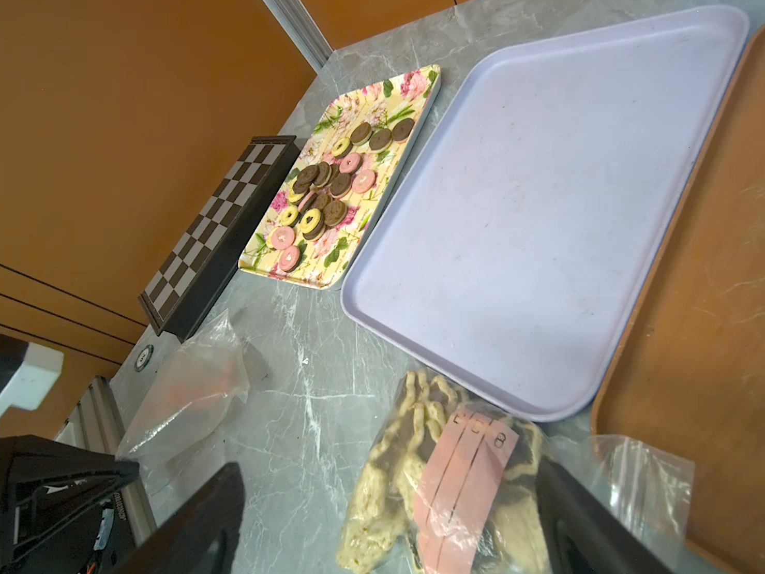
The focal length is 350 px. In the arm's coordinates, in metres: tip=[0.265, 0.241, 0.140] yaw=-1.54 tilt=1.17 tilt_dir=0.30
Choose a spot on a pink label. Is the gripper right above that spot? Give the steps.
Pink label: at (465, 468)
Spot straight below the gripper: (521, 517)
Offset right in the picture ≈ -0.017 m
Offset up in the picture ≈ 0.020 m
Picture right, in the arm's axes = (cos(yaw), sin(yaw)) = (cos(-1.54), sin(-1.54)) = (0.031, -1.000)
Picture up, in the arm's axes = (-sin(yaw), cos(yaw)) = (1.000, 0.031)
Move = offset right × picture right + offset up × picture up = -0.017 × (0.031, -1.000) + 0.020 × (1.000, 0.031) = (0.019, 0.018) m
Goal = tip + move = (0.265, 0.241) + (0.019, 0.018) = (0.284, 0.259) m
Distance to move = √(0.019² + 0.018²) = 0.026 m
Lined up (within 0.02 m)? 0.026 ≥ 0.02, so no
